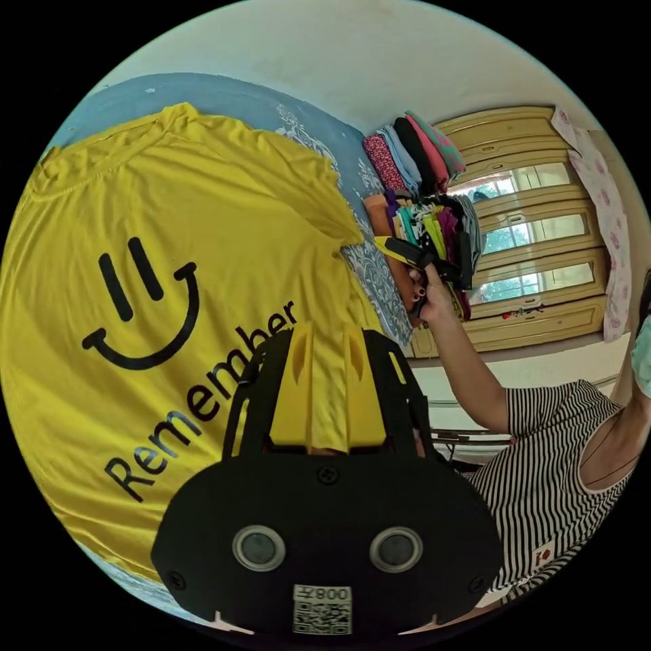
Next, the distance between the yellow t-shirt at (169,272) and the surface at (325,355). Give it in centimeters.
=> around 31.1 cm
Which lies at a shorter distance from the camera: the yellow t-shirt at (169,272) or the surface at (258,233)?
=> the yellow t-shirt at (169,272)
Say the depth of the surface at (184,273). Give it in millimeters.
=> around 215 mm
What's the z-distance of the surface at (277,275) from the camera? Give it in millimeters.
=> around 330 mm
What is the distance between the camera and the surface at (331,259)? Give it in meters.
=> around 0.430 m
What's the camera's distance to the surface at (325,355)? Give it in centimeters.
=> around 38.7 cm
